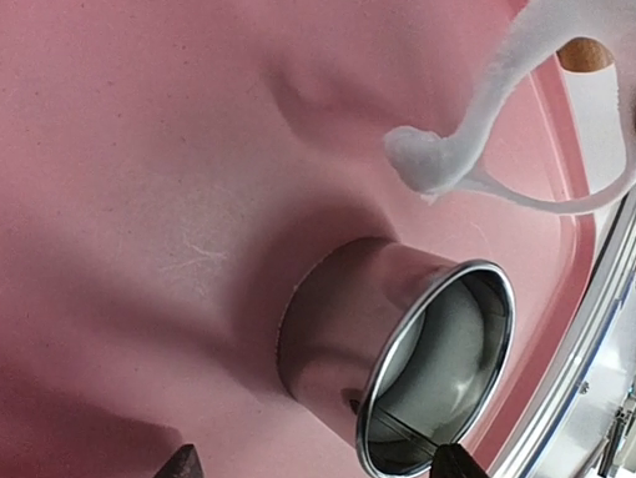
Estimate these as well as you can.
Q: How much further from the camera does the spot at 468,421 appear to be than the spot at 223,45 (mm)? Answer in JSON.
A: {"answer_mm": 33}
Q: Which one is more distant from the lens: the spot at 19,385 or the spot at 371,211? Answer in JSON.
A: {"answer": "spot at 371,211"}
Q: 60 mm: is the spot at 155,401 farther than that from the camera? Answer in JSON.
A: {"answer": true}
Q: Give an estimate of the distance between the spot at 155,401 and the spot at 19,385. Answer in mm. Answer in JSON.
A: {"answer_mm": 32}
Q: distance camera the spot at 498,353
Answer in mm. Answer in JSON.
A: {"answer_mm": 115}
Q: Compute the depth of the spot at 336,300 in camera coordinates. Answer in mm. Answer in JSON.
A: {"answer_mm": 98}
